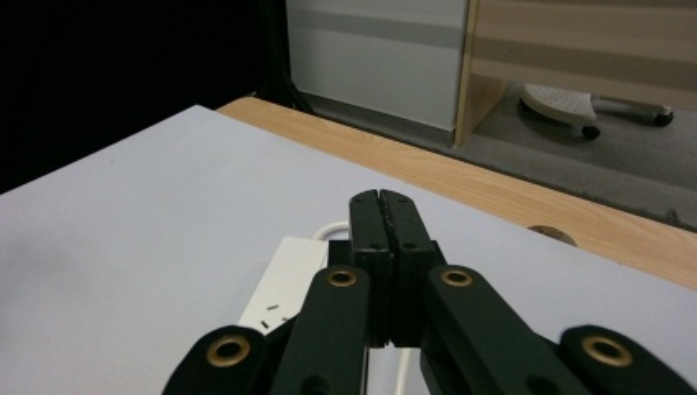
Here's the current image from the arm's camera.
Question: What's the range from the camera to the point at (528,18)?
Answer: Depth: 116.1 cm.

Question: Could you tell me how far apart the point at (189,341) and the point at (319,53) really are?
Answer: 160.1 cm

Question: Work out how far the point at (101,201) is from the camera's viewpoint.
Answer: About 41.1 cm from the camera.

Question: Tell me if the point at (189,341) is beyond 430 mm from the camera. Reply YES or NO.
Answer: NO

